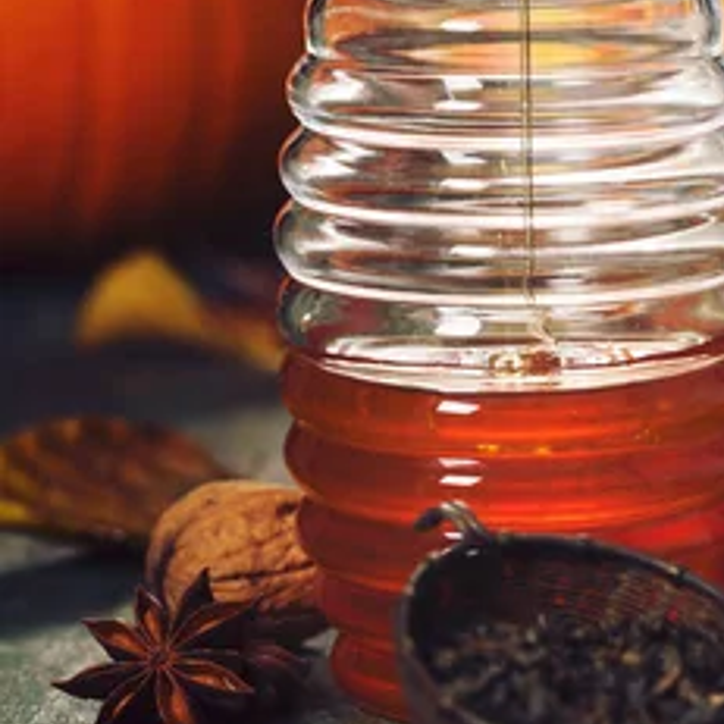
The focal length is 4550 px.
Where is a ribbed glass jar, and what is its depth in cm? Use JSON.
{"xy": [515, 217], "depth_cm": 63.0}
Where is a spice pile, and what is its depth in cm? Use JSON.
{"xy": [606, 684], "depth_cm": 56.1}
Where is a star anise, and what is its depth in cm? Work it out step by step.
Location: (183, 669)
Opposite edges: (54, 684), (299, 656)
Span in pixels = sqrt((299 - 54)**2 + (684 - 656)**2) = 247 px
Actual span ~ 3.4 cm
Depth = focal length * actual span / span in pixels = 4550 * 3.4 / 247 = 62.6 cm
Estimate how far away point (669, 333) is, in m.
0.631
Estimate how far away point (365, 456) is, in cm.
61.7
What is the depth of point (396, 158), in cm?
63.6
